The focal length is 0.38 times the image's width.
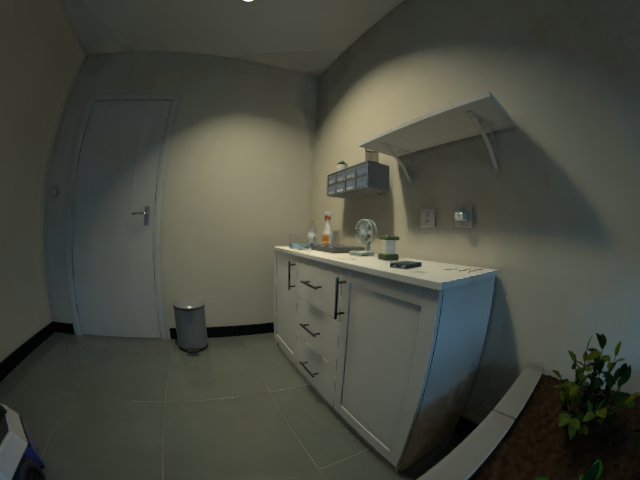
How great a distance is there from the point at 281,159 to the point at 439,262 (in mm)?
1583

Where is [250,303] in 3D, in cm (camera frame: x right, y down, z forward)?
(-59.2, 54.1, 195.2)

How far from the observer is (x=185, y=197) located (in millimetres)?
1669

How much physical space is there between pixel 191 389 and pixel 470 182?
5.774 ft

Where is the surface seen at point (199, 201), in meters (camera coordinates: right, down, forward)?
(-0.949, -0.303, 1.724)

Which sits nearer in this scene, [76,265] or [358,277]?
[358,277]

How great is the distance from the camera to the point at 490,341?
0.733m

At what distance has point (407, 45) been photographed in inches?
42.00

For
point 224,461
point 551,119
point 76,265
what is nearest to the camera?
point 551,119

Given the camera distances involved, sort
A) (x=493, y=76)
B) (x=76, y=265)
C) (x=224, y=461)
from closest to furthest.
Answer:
(x=224, y=461) < (x=493, y=76) < (x=76, y=265)

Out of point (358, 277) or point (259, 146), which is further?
point (259, 146)

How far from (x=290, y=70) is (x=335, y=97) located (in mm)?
668

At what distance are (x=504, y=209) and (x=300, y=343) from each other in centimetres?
123.9

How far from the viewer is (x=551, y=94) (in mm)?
464

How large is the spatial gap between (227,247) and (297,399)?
125.7 centimetres

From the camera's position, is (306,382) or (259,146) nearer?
(306,382)

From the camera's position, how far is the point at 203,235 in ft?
5.751

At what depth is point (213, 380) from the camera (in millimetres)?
1196

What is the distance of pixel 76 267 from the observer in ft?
4.006

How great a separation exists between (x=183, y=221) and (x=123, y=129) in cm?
97.8

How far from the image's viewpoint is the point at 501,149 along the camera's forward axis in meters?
0.707

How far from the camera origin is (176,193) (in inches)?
64.24

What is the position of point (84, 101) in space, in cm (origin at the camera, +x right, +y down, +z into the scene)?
(-203.7, -119.8, 110.9)
